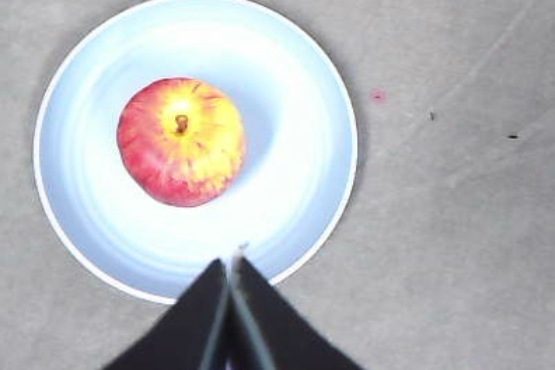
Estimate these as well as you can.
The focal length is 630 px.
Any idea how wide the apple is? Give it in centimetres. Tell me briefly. Probably around 7.0 cm.
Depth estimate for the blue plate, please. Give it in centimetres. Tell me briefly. Looks like 39.4 cm.
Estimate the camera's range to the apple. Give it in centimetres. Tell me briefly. 33.1 cm, roughly.
